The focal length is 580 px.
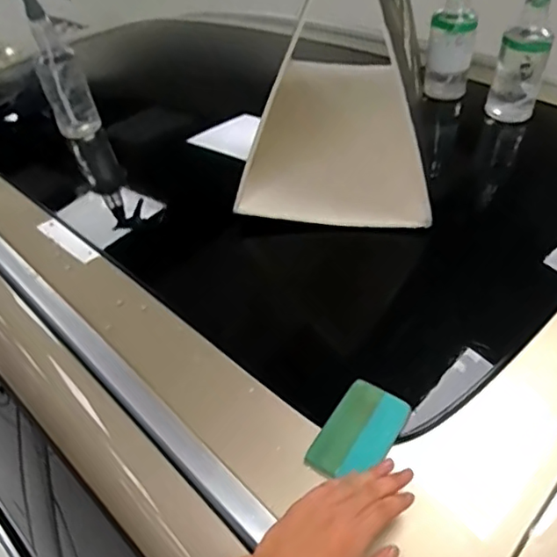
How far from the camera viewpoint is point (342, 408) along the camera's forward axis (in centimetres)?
66.4

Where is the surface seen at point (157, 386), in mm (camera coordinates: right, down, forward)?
(-173, 154, 824)

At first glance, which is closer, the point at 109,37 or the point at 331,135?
the point at 331,135

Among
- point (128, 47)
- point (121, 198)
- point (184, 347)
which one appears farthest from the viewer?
point (128, 47)

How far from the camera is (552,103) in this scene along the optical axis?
1.106m

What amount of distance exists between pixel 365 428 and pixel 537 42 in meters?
0.813

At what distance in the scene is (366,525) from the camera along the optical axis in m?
0.528

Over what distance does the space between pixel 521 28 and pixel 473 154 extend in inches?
9.74

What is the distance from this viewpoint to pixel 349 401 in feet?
2.185

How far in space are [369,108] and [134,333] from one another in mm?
545

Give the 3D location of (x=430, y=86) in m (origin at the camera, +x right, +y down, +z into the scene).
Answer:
(0.324, -0.408, 1.223)

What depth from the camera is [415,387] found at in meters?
1.342

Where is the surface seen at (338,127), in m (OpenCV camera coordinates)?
(0.106, -0.266, 1.015)

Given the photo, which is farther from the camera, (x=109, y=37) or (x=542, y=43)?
(x=109, y=37)

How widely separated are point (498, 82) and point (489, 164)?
16.7 cm

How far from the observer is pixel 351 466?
625mm

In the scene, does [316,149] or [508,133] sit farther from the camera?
[508,133]

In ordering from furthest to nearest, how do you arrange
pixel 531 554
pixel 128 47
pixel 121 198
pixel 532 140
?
pixel 128 47
pixel 121 198
pixel 532 140
pixel 531 554

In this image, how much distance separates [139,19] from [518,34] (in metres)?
0.929

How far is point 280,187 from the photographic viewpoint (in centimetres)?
97.3

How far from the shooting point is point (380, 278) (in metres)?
1.041

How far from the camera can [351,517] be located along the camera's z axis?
53.0cm

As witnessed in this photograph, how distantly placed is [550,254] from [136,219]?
940 millimetres
